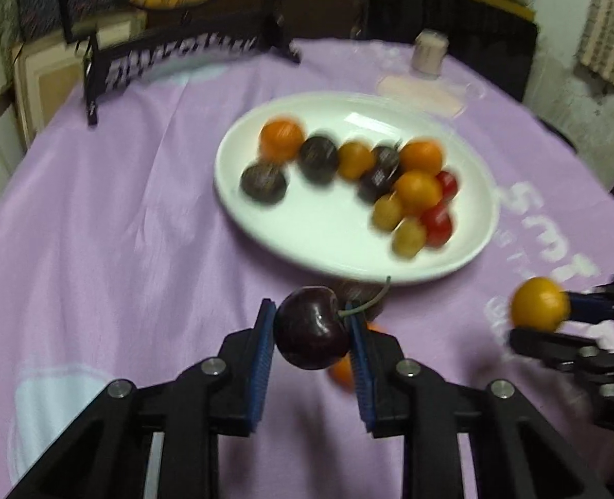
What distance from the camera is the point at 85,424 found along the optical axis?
5.3cm

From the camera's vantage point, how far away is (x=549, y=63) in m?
1.062

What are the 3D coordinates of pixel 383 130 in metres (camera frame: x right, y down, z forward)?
(0.089, -0.139, 0.344)

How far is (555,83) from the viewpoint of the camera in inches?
42.88

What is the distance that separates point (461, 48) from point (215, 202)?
1.441 meters

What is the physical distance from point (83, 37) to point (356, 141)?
43.9 cm

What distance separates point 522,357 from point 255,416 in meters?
0.214

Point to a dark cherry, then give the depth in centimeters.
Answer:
(311, 329), 10.5 centimeters

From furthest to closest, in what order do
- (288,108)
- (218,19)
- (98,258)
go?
(218,19), (288,108), (98,258)

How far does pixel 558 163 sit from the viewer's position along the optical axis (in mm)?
364

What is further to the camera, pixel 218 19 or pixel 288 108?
pixel 218 19

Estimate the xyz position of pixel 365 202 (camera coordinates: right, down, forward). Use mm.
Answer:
(50, -40, 269)

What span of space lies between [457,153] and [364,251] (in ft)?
0.560

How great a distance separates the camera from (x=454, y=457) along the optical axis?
0.161ft

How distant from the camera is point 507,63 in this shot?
115.3 centimetres

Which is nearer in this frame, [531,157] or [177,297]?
[177,297]

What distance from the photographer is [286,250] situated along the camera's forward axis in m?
0.196

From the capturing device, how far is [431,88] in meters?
0.486
